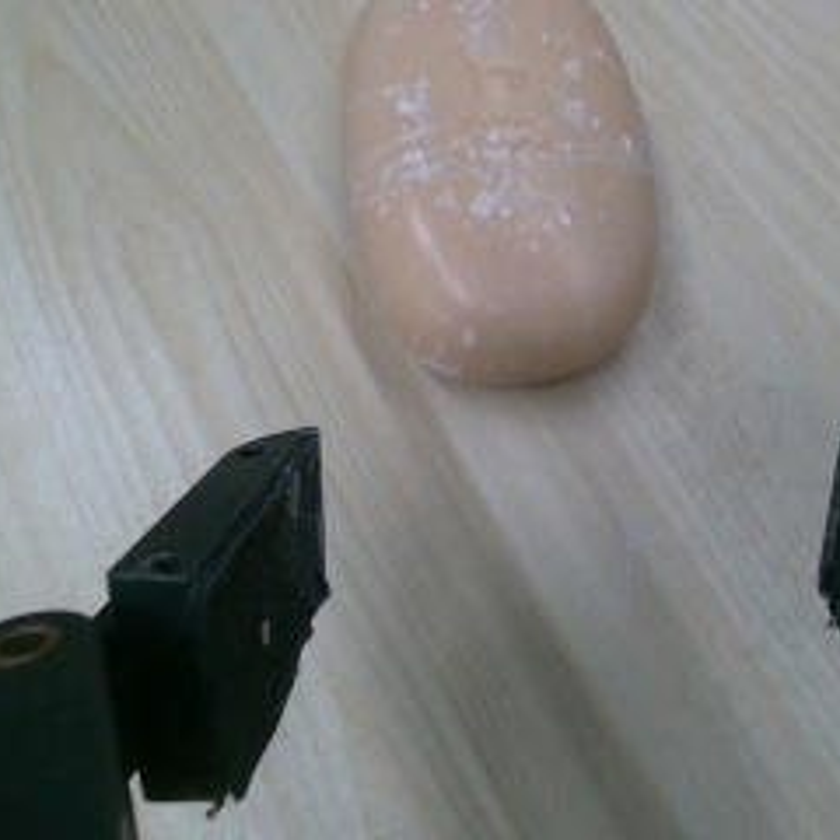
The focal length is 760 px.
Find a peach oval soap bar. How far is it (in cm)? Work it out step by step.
Pixel: (498, 166)
Endpoints: (348, 192), (652, 192)
Span in the image = 652 - 348 = 304 px
Real span ~ 5.6 cm
Distance = focal length * real span / span in the image = 760 * 5.6 / 304 = 14.0 cm
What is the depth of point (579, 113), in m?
0.139
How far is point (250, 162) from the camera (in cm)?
16.5
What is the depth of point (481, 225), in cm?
13.1
